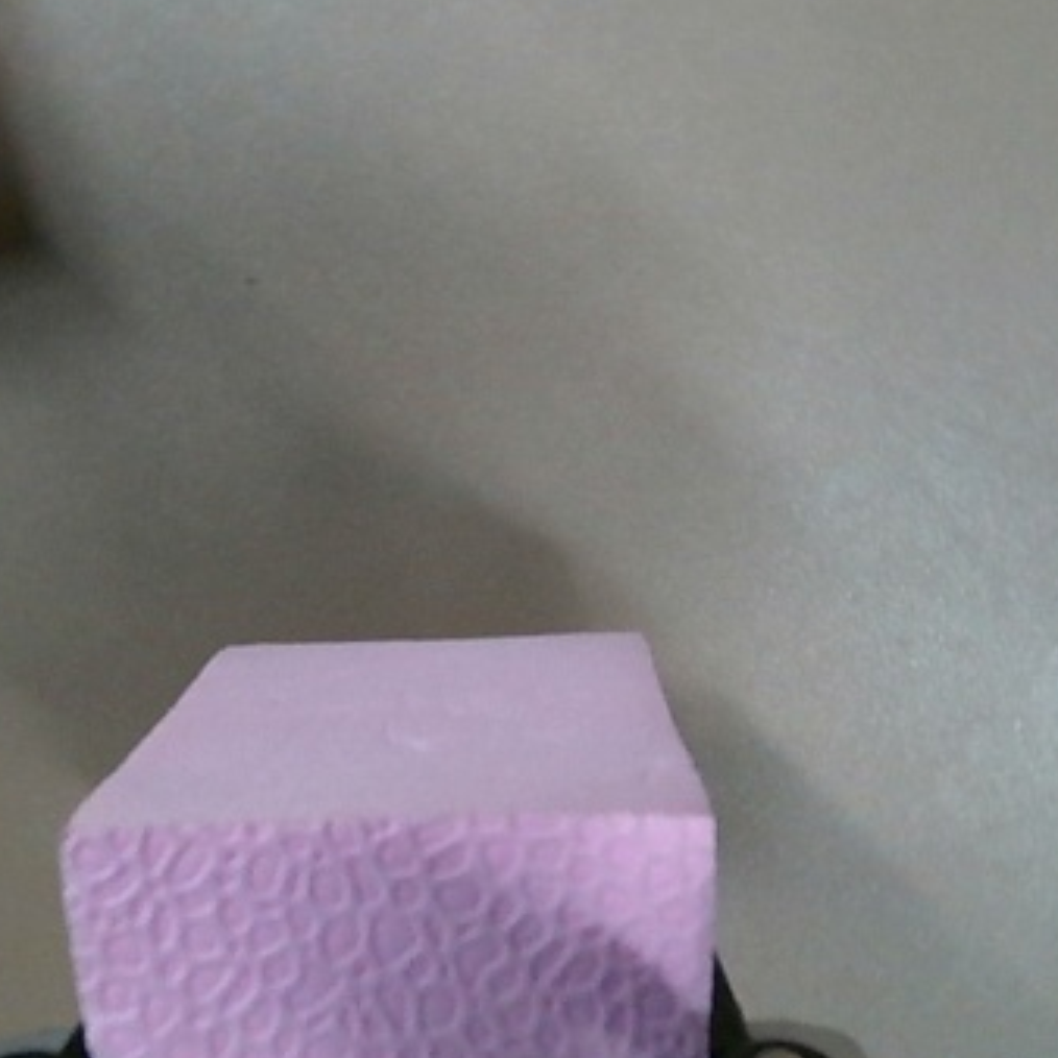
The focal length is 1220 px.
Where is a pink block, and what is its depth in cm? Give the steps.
Pixel: (389, 893)
Opposite edges: (73, 943), (712, 943)
Size in the image = 712 - 73 = 639 px
Physical size ≈ 5.8 cm
Depth = focal length × physical size / size in the image = 1220 × 5.8 / 639 = 11.1 cm
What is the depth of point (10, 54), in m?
0.21
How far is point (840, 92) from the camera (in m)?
0.19
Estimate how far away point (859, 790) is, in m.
0.20
